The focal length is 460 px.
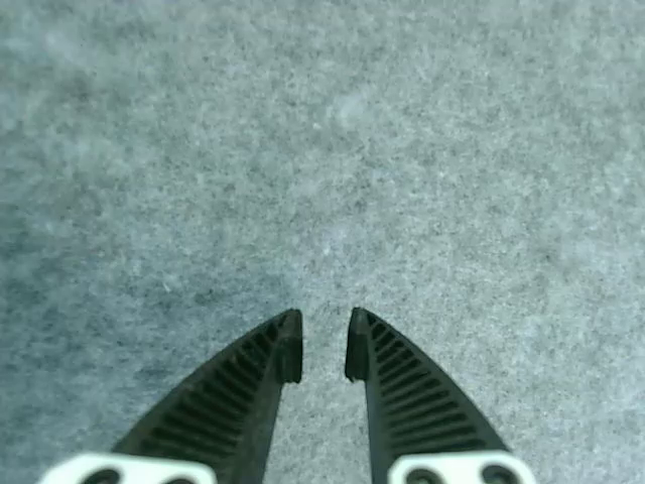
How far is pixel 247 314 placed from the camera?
152 mm

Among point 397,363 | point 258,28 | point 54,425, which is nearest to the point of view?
point 397,363

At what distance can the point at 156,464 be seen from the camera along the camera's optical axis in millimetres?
74

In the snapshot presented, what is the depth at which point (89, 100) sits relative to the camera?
146 millimetres

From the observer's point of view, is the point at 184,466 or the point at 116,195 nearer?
the point at 184,466

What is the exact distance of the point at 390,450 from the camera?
0.265ft

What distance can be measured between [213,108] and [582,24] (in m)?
0.171

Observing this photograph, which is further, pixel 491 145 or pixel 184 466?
pixel 491 145

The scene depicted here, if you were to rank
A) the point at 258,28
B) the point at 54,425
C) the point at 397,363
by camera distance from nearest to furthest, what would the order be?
the point at 397,363 → the point at 54,425 → the point at 258,28

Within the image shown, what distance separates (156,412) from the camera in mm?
86

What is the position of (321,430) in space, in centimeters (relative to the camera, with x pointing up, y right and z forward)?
(-6.6, 0.1, 15.4)

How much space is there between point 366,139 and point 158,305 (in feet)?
0.305

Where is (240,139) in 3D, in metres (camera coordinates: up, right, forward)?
(0.032, -0.027, 0.158)

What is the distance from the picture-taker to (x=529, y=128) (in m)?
0.193

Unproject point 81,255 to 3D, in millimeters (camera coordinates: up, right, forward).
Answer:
(-7, -73, 141)

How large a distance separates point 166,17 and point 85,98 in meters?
0.039

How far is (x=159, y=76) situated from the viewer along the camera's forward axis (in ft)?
0.501

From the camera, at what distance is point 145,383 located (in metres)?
0.142

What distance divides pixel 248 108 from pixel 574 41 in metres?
0.152

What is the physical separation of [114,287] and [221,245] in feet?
0.114

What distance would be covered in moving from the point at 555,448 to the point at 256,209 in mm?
146

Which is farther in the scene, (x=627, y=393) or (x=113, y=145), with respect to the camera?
(x=627, y=393)

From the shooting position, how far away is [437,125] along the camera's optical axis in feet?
0.593
